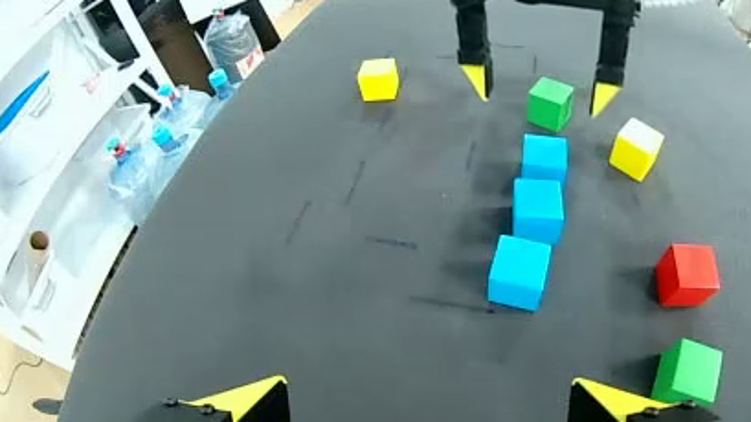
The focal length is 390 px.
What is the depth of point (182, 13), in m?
1.306
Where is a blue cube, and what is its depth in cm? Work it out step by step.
Location: (516, 279)
Edge pixels: (511, 304), (526, 240)
Span in the image = sqrt((526 - 511)^2 + (304 - 240)^2) = 66 px
Physical span: about 3.7 cm
Depth = focal length * physical span / span in the image = 390 * 3.7 / 66 = 21.9 cm
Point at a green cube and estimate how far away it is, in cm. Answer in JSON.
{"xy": [689, 367], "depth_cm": 16.0}
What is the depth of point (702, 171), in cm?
26.2
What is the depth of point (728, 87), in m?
0.322
